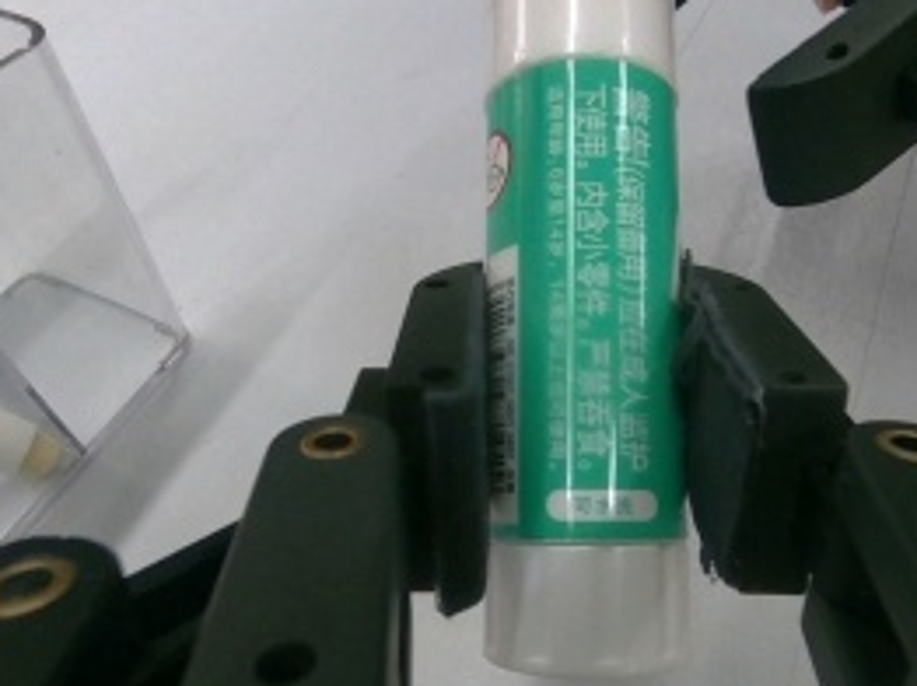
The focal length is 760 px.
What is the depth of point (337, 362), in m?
0.20
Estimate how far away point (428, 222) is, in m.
0.23
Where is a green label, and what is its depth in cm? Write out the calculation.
Location: (582, 148)
Opposite edges: (580, 60), (587, 540)
Size in the image = √((587 − 580)² + (540 − 60)²) = 480 px
Real size ≈ 5.6 cm
Distance from the camera = focal length × real size ÷ size in the image = 760 × 5.6 ÷ 480 = 8.9 cm
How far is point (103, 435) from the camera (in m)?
0.19
